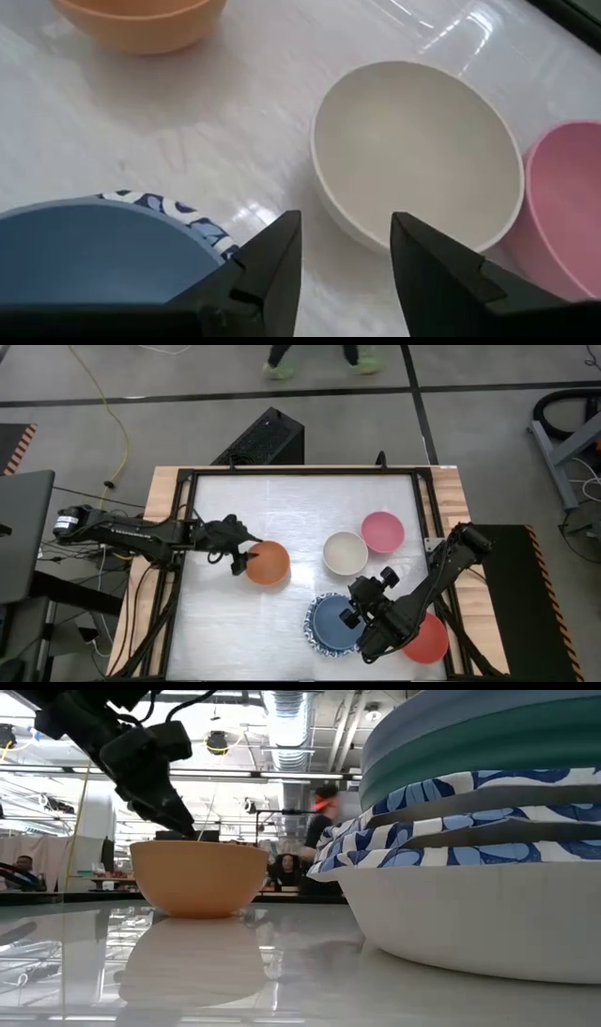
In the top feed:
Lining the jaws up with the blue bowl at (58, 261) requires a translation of 15 centimeters to the left and 7 centimeters down.
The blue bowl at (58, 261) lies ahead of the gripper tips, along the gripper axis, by 8 centimeters.
